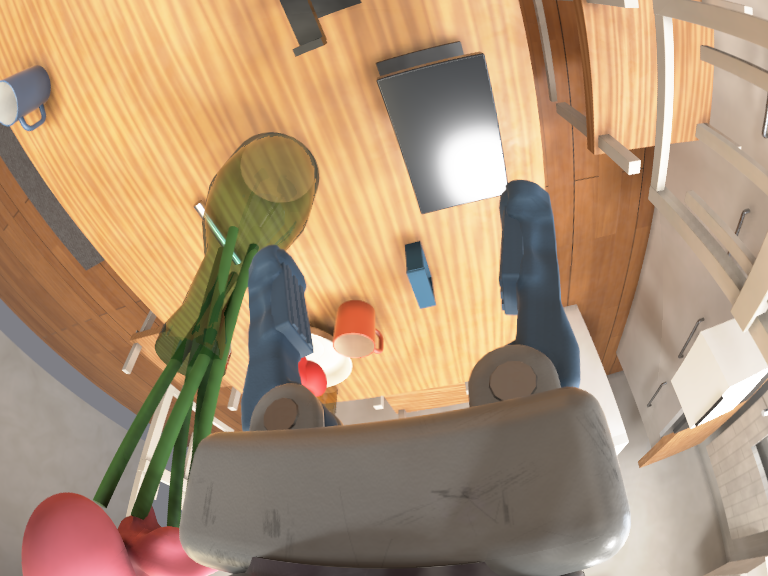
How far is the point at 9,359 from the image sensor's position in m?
2.374

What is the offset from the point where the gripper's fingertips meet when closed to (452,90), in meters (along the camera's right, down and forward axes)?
(0.064, -0.177, 0.189)

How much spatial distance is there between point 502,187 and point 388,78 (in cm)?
18.0

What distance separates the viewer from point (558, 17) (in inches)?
35.11

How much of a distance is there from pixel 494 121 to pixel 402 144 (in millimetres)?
101

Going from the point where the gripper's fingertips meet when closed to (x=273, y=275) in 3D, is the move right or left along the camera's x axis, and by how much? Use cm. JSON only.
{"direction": "left", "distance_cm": 4.0}

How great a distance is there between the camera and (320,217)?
0.617 meters

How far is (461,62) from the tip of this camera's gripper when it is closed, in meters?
0.269

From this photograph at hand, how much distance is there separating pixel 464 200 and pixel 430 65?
16.3 cm

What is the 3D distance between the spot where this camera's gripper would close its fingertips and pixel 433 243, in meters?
0.549

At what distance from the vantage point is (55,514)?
0.092m

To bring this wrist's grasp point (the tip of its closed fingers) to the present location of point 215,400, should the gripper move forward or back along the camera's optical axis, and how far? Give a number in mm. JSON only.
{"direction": "forward", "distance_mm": 138}

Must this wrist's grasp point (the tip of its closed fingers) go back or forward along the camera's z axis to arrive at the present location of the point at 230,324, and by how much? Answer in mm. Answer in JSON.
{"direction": "forward", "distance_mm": 186}

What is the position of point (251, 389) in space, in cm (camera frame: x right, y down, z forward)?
(-3.4, 2.6, 8.4)

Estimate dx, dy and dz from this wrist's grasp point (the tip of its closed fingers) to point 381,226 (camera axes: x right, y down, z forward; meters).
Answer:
(-0.008, -0.092, 0.511)

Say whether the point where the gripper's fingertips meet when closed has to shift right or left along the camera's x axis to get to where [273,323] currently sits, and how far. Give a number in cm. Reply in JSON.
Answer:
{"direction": "left", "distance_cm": 3.5}

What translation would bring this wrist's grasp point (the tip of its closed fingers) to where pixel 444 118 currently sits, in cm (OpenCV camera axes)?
(5.8, -15.5, 21.1)

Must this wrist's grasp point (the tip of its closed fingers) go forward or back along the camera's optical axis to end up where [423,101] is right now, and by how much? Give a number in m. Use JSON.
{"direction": "forward", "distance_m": 0.198}

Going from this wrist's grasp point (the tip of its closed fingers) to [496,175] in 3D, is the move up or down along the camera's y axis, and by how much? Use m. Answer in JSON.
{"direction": "up", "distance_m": 0.110}

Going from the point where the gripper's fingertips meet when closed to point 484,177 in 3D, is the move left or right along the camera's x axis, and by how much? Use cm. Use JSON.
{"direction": "right", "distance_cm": 11.1}
